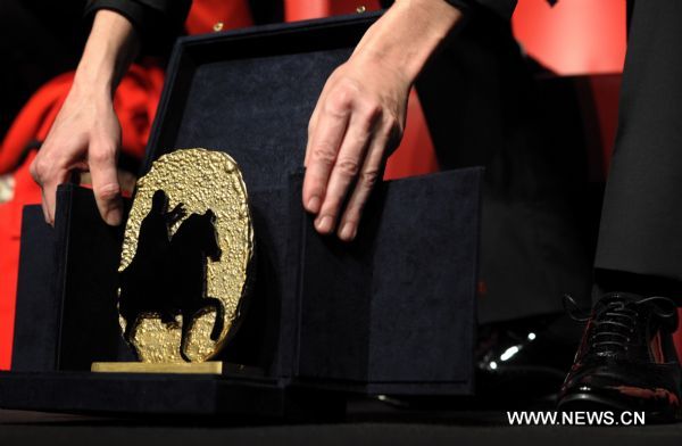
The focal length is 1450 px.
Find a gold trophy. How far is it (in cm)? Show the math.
Pixel: (183, 263)
Endpoints: (165, 372), (204, 149)
Apparent size = sqrt((204 - 165)**2 + (372 - 149)**2) = 226 px
Actual size ~ 23.0 cm
Depth = focal length * actual size / apparent size = 1450 * 23.0 / 226 = 147.6 cm
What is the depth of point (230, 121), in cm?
167.4
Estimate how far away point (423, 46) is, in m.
1.492
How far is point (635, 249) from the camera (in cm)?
146.5
